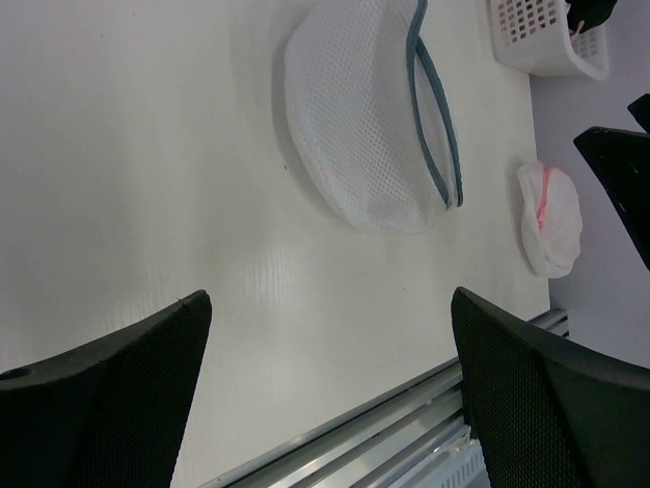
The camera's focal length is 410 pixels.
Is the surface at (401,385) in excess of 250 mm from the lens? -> Yes.
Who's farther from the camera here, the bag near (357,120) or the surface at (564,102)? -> The surface at (564,102).
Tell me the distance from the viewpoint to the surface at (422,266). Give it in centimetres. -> ~43.5 cm.
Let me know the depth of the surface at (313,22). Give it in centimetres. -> ~28.8 cm.
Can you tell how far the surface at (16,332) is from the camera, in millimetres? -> ~197 mm.
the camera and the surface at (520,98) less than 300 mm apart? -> No.
